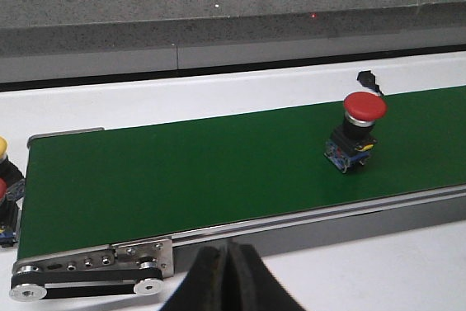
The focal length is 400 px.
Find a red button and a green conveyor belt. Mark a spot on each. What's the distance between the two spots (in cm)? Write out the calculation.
Red button: pixel (365, 106), depth ≈ 36.7 cm
Green conveyor belt: pixel (101, 187), depth ≈ 39.3 cm
Gap in the image plane ≈ 25.7 cm
Depth gap = 39.3 - 36.7 = 2.6 cm
Total distance = √(gap in the image plane² + depth gap²) = √(25.7² + 2.6²) = 25.8 cm
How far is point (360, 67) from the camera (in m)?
0.667
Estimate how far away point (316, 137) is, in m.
0.450
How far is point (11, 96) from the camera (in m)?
0.584
